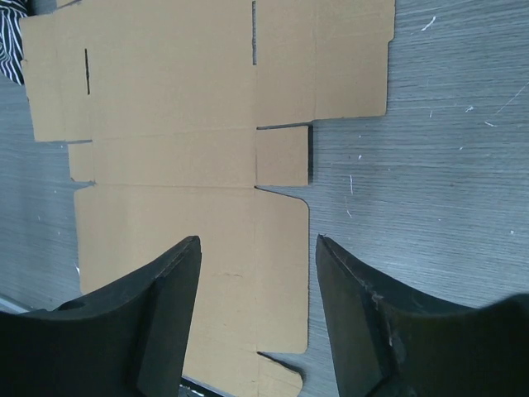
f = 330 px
> The cardboard @ 160,90 right of the gripper? Write 1 for yes and 0 for no.
0
> Moving forward 56 centimetres along where it's aimed, does the hand stay short of the cardboard @ 160,90? Write 1 for yes and 0 for no.
0
